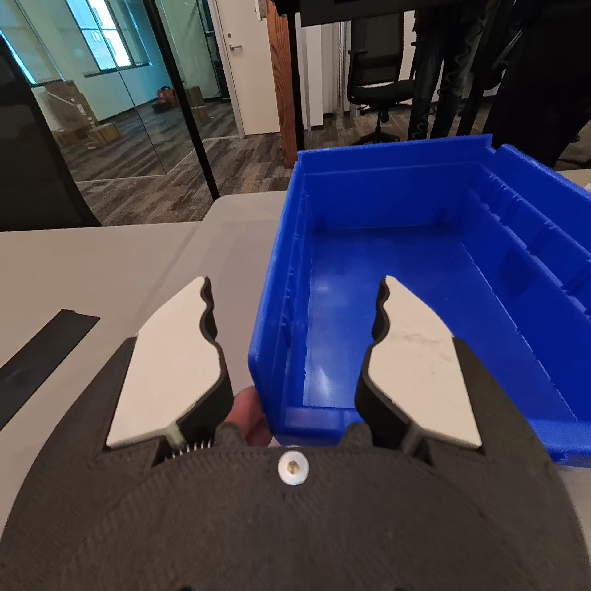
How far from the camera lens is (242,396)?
0.144 m

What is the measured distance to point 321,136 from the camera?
10.377ft

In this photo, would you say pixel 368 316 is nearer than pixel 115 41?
Yes

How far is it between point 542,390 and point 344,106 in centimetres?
456.7

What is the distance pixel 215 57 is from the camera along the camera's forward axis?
4.089 metres

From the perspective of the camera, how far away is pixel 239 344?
238 millimetres

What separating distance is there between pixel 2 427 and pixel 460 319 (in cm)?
46.6

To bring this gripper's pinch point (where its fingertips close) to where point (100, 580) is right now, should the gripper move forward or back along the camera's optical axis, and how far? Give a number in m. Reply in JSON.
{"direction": "back", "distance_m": 0.106}

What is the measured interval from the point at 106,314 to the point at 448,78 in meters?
2.625

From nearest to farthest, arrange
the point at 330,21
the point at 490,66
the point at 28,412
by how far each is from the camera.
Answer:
the point at 28,412 → the point at 330,21 → the point at 490,66

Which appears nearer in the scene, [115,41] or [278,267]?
[278,267]

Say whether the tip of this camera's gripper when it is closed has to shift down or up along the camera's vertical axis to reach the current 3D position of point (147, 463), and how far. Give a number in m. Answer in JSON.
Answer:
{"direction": "down", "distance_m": 0.046}

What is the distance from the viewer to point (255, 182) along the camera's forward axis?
7.685 ft

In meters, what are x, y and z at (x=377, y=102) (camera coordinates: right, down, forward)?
(0.691, -1.624, 2.088)

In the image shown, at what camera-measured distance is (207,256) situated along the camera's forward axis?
1.131 ft

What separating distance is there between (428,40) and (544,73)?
1.355m

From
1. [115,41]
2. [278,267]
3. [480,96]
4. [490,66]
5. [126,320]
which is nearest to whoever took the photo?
[278,267]

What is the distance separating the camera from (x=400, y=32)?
2.057 m

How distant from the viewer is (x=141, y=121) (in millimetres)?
4035

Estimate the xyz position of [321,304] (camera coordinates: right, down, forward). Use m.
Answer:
(0.027, 0.010, 0.261)

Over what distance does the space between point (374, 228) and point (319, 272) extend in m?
0.117

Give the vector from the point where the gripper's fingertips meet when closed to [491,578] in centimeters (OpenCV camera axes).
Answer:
(2.9, 5.3, -10.6)

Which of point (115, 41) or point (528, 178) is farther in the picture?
point (115, 41)

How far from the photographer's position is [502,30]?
1.232 meters

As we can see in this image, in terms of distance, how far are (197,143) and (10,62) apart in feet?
2.921

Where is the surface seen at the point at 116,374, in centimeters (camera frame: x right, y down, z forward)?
(-5.2, 2.3, 7.2)

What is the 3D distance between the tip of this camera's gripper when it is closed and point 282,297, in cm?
2.7
